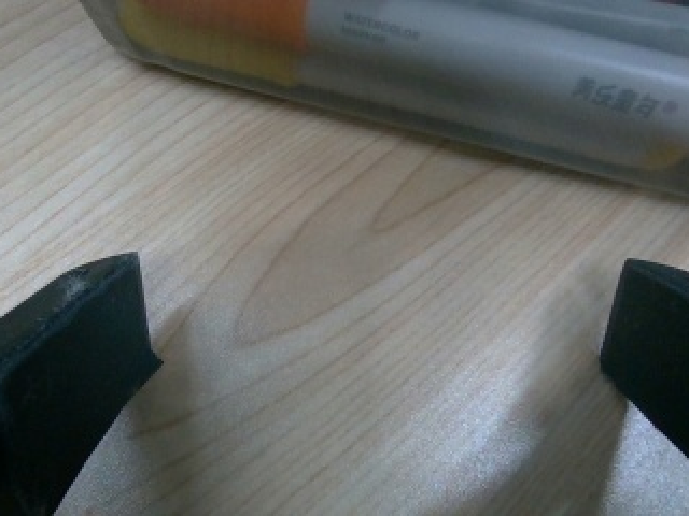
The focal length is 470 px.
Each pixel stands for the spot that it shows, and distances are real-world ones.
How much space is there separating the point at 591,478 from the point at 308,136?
0.10 metres

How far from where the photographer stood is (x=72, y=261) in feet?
0.35

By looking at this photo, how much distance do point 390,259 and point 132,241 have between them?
0.06 m

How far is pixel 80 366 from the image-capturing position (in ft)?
0.22

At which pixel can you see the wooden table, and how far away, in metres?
[199,183], 0.115 metres

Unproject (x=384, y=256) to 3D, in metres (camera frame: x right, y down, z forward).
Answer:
(0.009, 0.000, 0.109)

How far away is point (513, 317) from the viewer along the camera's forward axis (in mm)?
105

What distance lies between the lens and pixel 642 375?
80 millimetres

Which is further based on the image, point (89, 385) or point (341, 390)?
point (341, 390)

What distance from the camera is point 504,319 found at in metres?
0.10

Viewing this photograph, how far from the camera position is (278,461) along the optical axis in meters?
0.09

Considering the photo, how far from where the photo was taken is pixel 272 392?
0.314 feet

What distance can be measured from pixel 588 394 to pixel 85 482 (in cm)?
10.2

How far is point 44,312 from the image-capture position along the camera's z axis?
2.49 inches

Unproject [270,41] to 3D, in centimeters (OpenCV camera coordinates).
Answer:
(-1.7, -5.1, 10.8)

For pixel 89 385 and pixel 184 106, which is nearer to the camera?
pixel 89 385

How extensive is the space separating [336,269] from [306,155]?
33 millimetres

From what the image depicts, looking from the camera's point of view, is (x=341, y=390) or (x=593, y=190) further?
(x=593, y=190)
